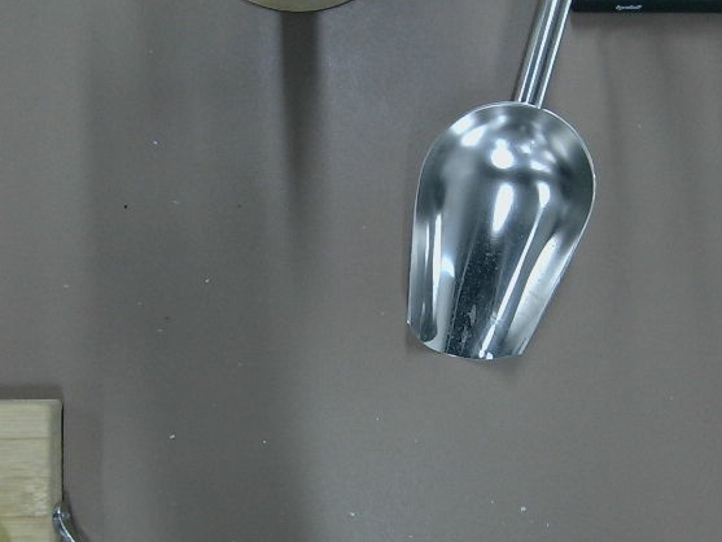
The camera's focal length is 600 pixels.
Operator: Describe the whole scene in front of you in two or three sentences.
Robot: A shiny metal scoop lies on a plain brownish-grey surface, with its handle running out of the top of the view. Part of a light wooden piece shows at the lower left, and a black object is partly visible at the top right. The curved edge of a yellowish object peeks in at the top, and small specks are scattered over the surface.
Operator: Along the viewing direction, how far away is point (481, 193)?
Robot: Approximately 0.347 meters.
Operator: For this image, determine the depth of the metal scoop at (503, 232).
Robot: I'd say 0.346 meters.
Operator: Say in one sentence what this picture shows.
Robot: The picture shows a shiny metal scoop resting on a brownish-grey surface, with a few other objects partly visible at the edges.
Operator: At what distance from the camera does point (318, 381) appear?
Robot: Looks like 0.366 meters.
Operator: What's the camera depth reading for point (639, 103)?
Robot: Approximately 0.383 meters.
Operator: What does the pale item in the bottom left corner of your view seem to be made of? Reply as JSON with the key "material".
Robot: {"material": "wood"}
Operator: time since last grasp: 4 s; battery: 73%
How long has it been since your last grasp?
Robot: It has been 4 seconds since my last grasp.
